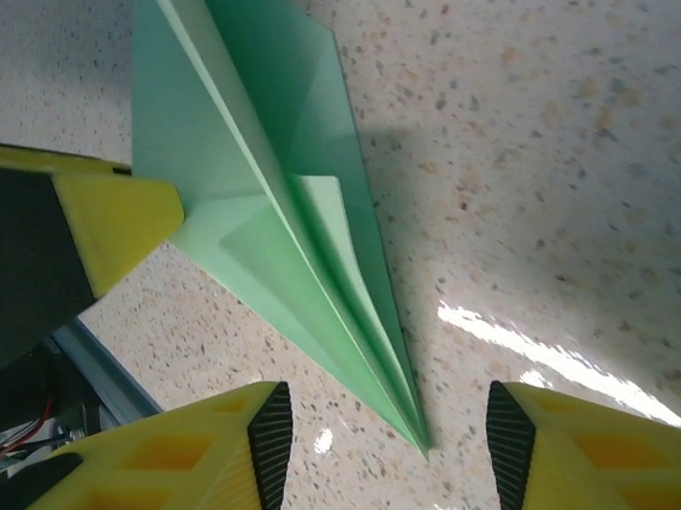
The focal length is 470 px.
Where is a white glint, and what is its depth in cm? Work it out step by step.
Position in the image: (569, 363)
Edge pixels: (440, 304), (679, 416)
Size in pixels = sqrt((679 - 440)^2 + (416 - 304)^2) = 264 px
Physical size ≈ 6.0 cm
Depth = focal length * physical size / size in pixels = 470 * 6.0 / 264 = 10.7 cm
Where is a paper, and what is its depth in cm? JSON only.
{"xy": [243, 123], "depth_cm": 13.2}
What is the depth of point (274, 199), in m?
0.130
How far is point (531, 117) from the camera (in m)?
0.107
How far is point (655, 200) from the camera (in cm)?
9.3
